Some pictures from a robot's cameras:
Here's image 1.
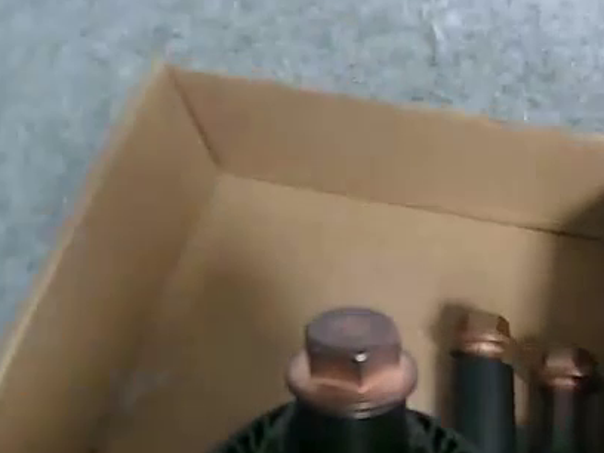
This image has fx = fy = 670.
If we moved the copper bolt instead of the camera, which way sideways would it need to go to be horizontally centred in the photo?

left

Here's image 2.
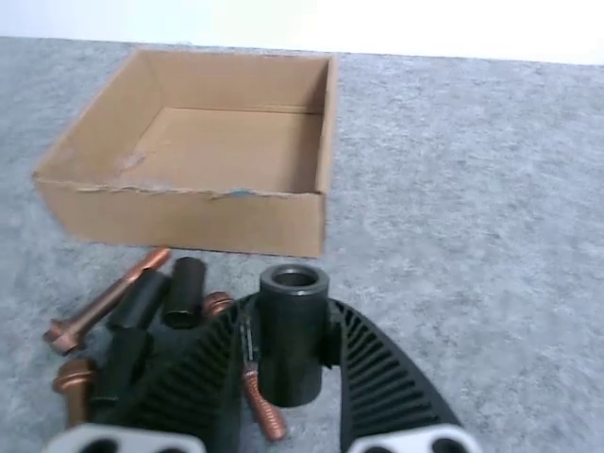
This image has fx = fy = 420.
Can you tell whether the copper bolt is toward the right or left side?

left

